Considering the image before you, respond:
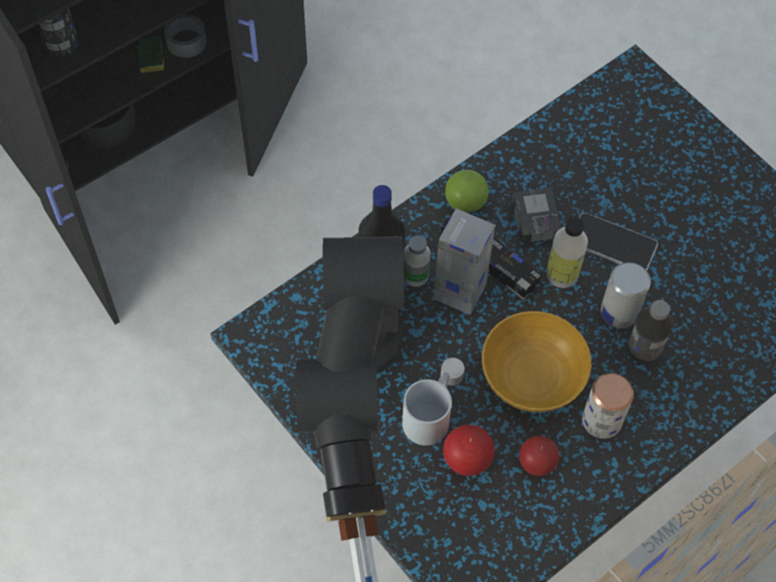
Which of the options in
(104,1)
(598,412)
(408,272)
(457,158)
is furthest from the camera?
(457,158)

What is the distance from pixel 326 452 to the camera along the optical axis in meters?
1.920

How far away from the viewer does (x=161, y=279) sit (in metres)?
3.383

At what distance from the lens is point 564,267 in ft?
7.730

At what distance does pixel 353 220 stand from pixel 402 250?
60.96 inches

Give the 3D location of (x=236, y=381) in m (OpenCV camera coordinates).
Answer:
(-0.358, 0.213, 3.255)

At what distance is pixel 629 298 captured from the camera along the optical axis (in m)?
2.279

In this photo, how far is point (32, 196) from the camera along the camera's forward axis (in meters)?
3.491

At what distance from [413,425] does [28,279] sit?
59.07 inches

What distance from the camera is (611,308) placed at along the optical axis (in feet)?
7.661

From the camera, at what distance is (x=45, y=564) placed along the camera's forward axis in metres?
3.039

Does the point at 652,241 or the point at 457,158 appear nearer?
the point at 652,241

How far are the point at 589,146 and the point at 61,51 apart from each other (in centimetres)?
129.0

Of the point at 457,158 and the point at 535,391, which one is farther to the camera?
the point at 457,158

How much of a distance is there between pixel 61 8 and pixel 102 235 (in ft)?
2.172

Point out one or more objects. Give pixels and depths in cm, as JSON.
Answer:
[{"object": "phone", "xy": [617, 242], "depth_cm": 245.3}, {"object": "box", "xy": [536, 214], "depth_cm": 245.5}]

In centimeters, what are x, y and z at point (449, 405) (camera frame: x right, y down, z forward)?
(9.9, 18.2, 220.8)

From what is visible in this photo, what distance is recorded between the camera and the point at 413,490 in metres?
2.235
